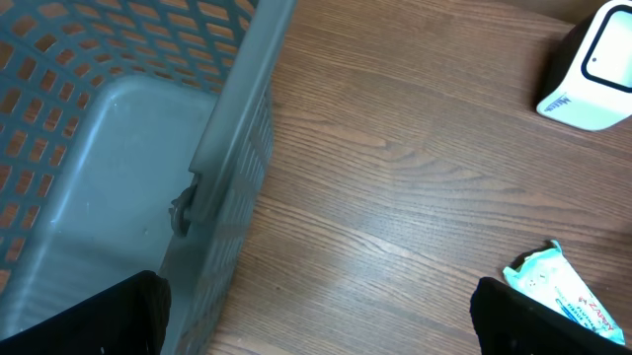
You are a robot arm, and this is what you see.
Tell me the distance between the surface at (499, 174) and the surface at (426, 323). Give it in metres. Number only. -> 0.208
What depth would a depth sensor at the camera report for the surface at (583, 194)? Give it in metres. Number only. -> 0.403
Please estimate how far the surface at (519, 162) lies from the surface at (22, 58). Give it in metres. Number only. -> 0.548
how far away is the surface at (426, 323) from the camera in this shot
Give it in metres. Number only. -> 0.378
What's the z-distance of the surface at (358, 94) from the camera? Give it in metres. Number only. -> 0.428
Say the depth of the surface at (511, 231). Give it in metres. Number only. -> 0.395
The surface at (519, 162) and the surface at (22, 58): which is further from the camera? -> surface at (519, 162)
